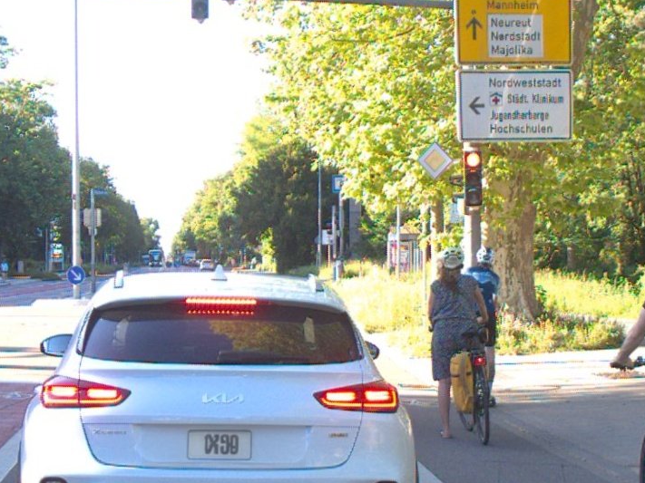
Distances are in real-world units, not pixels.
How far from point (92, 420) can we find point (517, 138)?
1711 cm

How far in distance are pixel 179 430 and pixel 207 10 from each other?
1678 centimetres

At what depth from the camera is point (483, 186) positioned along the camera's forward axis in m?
26.3

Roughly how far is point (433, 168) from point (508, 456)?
10640mm

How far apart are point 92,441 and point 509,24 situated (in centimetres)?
1737

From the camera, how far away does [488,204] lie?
25.2 metres

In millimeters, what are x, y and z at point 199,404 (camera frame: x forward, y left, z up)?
(6063, 515, -646)

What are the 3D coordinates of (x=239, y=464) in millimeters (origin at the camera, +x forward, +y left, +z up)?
(6037, 342, -881)

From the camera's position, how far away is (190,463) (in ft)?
19.8

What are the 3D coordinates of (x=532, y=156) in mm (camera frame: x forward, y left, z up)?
(26034, -3670, 1433)

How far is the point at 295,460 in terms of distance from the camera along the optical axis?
19.9ft

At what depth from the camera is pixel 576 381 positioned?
18.7m

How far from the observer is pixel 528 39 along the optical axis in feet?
74.2

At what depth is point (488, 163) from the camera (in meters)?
23.4

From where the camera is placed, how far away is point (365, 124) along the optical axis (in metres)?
24.2

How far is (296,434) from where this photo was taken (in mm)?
6020
